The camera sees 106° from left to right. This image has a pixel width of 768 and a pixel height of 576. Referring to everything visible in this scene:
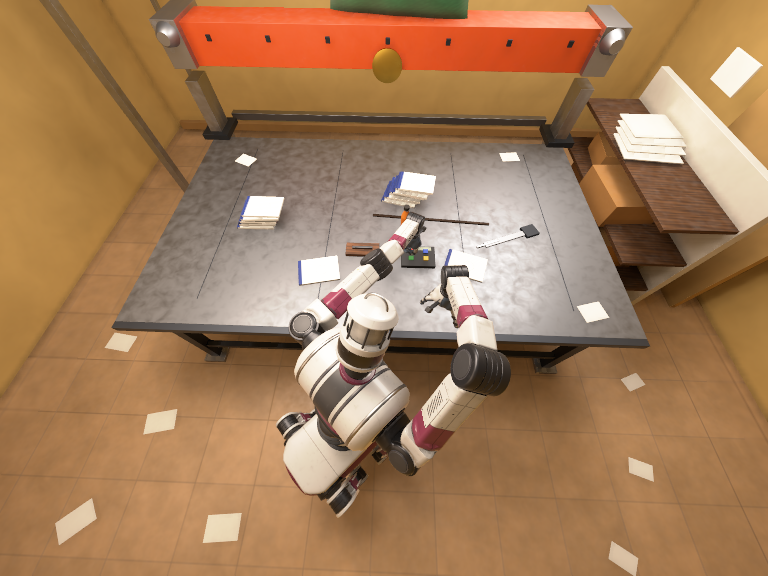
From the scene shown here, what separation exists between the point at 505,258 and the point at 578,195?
739mm

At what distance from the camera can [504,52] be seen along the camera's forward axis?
62.52 inches

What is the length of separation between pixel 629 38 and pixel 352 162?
2.773 meters

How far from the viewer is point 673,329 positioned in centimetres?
213.6

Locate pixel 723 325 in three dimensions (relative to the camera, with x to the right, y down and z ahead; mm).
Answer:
(2428, 268, 2079)

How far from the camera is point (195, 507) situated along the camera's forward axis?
1.604m

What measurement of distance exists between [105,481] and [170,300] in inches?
47.09

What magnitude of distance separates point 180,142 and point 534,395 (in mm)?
4232

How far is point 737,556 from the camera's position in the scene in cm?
150.4

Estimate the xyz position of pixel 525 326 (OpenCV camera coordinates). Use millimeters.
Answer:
(668, 182, 1372)

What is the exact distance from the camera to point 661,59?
263.1 cm

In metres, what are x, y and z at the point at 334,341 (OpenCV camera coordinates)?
(-0.144, 0.156, 0.847)

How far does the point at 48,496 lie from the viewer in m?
1.628

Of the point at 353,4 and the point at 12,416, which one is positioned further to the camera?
the point at 12,416

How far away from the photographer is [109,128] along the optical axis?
2557 millimetres

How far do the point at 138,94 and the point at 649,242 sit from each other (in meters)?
4.495

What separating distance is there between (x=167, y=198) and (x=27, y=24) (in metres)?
1.287

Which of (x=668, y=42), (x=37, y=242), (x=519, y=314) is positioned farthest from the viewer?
(x=668, y=42)

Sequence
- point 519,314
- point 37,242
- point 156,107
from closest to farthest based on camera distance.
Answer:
point 519,314, point 37,242, point 156,107

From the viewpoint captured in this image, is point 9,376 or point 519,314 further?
point 9,376

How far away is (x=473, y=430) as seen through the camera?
1.798 m

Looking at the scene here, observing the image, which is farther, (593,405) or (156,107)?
(156,107)

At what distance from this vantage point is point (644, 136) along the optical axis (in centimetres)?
181.8
